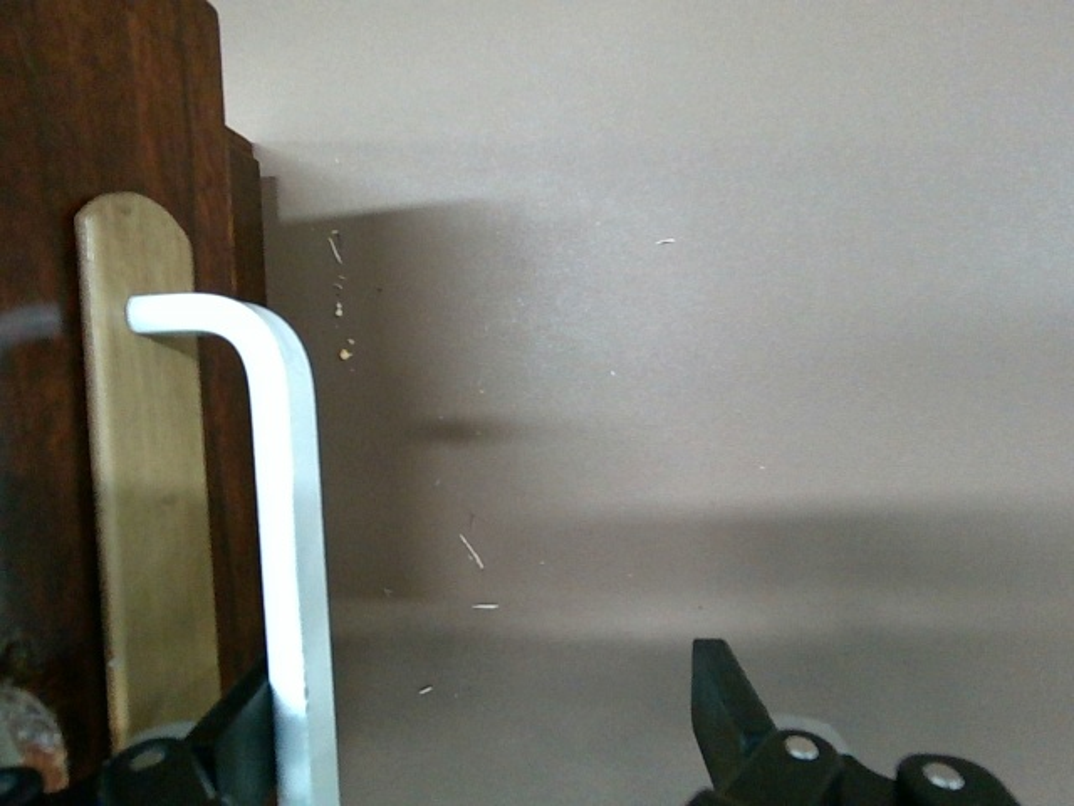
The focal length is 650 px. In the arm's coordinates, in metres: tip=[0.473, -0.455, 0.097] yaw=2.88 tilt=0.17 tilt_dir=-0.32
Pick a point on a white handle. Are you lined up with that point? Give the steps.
White handle: pixel (265, 343)
Going straight down, the gripper lands at: (561, 540)
Error right in the picture: about -0.035 m
Error up in the picture: about 0.079 m
Picture right, in the arm's axes = (cos(yaw), sin(yaw)) = (cos(2.88), sin(2.88)) = (-0.966, 0.259)
Picture up, in the arm's axes = (-sin(yaw), cos(yaw)) = (-0.259, -0.966)
Move = error right * picture right + error up * picture up = -0.035 * (-0.966, 0.259) + 0.079 * (-0.259, -0.966) = (0.013, -0.085) m
Goal = tip + move = (0.473, -0.455) + (0.013, -0.085) = (0.486, -0.540) m
Length of the move = sqrt(0.013^2 + (-0.085)^2) = 0.086 m
Lined up (within 0.02 m)? 0.086 >= 0.02, so no
